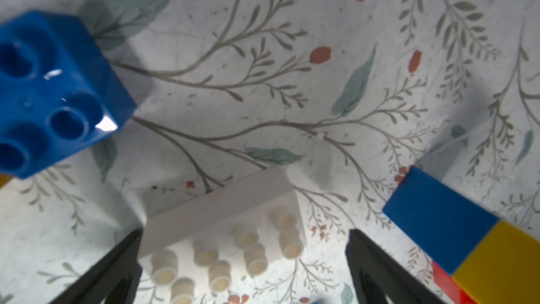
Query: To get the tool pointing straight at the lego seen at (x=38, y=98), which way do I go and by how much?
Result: left 52 mm, then up 69 mm
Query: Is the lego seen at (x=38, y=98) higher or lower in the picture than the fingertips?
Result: higher
